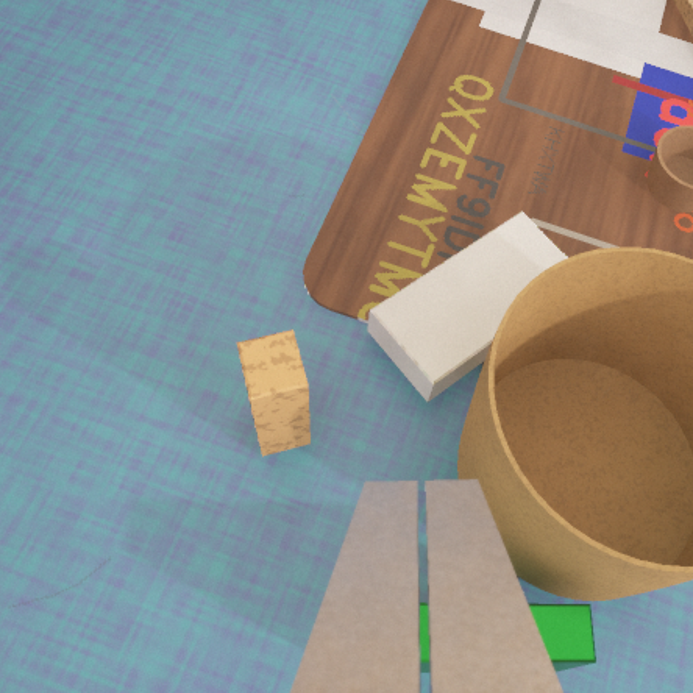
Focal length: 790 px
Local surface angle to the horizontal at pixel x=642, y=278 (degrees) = 89
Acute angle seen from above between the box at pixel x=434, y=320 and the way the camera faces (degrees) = 50
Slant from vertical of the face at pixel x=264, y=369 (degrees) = 90
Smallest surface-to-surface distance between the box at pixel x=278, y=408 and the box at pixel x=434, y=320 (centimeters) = 3.5
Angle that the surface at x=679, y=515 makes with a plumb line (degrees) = 90
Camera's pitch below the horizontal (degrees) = 65
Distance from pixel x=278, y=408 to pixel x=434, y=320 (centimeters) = 7.0
